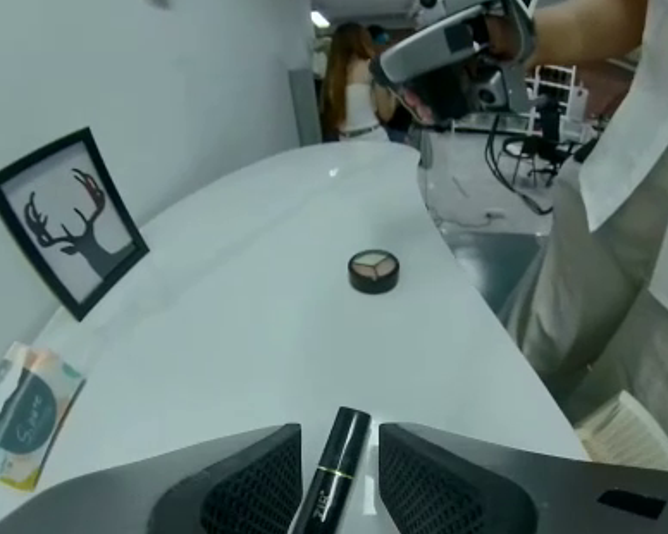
### Give me the range from the camera to the compact at (x=372, y=273). In cm, please.
The depth of the compact at (x=372, y=273) is 23.6 cm.

